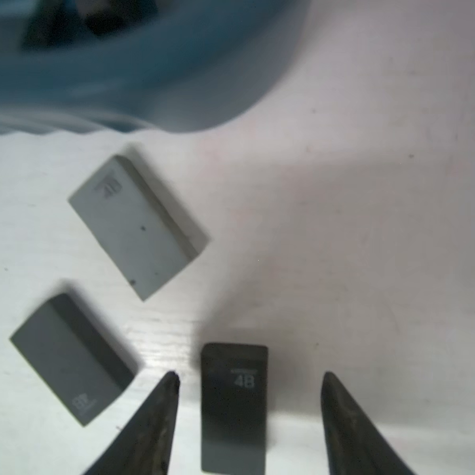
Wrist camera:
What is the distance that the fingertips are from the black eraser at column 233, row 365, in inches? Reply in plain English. The Euclidean distance from the gripper fingertips to the black eraser at column 233, row 365 is 0.3 in.
